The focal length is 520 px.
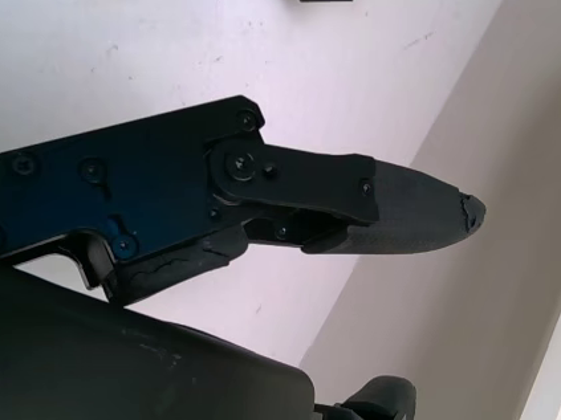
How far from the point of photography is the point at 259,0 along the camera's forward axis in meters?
0.340

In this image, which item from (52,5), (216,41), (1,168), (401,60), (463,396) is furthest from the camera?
(463,396)

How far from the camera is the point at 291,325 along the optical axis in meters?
0.635

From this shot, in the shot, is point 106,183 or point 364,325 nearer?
point 106,183

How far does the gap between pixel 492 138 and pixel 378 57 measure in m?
0.378

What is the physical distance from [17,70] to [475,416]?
0.719 meters

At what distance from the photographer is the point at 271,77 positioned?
1.269 ft

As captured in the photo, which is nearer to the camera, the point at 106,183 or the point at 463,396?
the point at 106,183

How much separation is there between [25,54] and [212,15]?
0.391 ft

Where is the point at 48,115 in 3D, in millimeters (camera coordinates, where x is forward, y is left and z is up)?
(249, 110, 45)

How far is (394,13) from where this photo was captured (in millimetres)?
515

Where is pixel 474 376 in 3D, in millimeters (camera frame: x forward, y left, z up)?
(736, -279, -241)

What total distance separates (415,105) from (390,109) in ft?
0.290

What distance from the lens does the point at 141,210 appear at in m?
0.079

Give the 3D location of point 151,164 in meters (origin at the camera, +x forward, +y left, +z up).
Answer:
(0.081, 0.020, 0.007)

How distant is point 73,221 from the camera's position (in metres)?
0.075

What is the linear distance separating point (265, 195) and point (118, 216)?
0.080 feet

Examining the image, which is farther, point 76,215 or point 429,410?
point 429,410

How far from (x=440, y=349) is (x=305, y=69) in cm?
50.4

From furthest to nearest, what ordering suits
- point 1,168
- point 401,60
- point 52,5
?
point 401,60
point 52,5
point 1,168

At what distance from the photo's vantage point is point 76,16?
0.786 feet

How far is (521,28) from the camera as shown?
84.9 cm

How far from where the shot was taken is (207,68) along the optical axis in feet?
1.077
